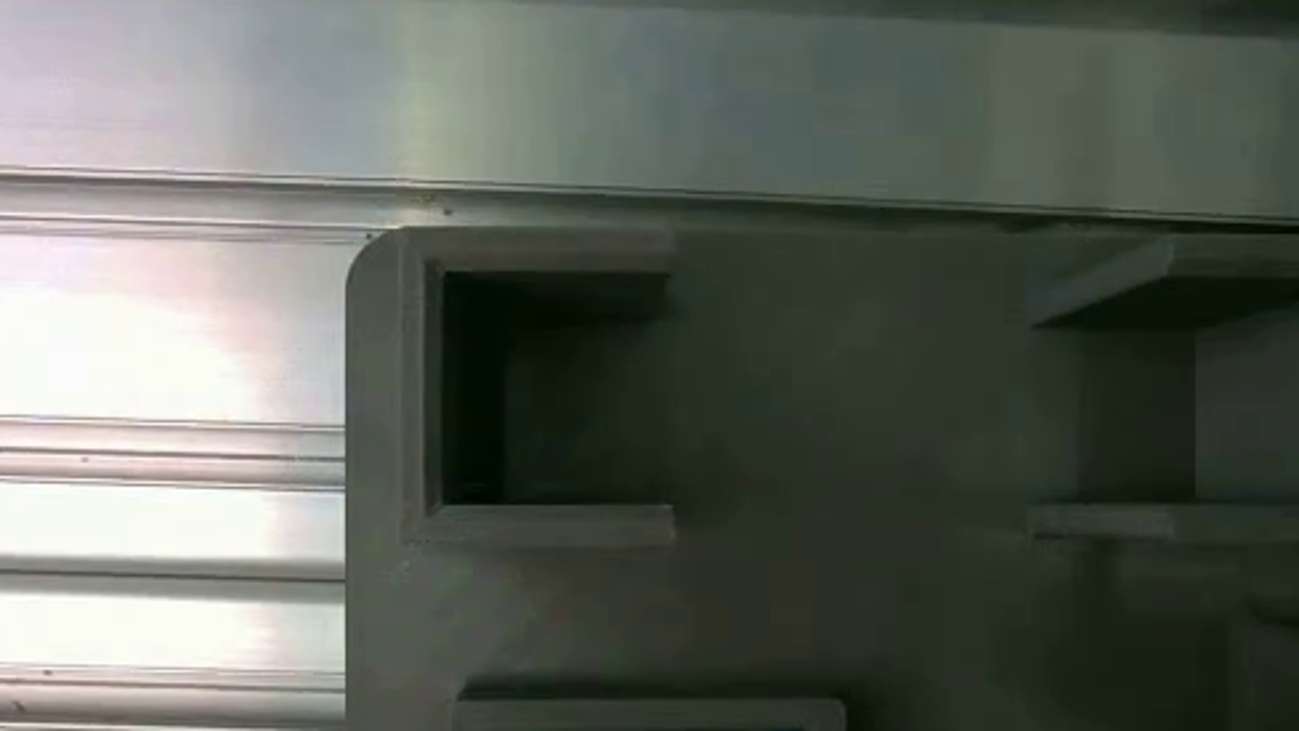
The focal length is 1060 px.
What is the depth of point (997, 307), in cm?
16.6
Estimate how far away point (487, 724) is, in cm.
15.3
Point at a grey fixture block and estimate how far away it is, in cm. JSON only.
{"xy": [1252, 357], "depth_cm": 15.2}
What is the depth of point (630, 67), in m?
0.170
